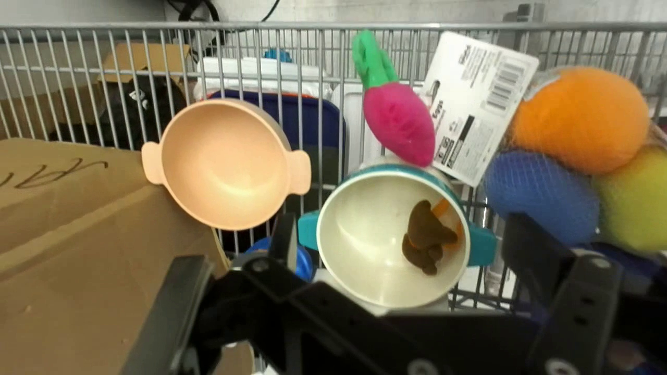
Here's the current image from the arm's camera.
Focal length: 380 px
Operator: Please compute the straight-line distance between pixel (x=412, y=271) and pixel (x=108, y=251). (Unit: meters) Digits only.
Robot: 0.261
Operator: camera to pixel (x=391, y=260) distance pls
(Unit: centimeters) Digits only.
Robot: 36.8
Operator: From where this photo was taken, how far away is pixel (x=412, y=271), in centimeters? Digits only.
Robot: 35.3
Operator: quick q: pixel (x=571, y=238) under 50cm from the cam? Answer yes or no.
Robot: Yes.
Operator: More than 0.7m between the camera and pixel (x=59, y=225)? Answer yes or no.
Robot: No.
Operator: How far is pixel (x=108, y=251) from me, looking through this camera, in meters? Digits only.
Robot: 0.312
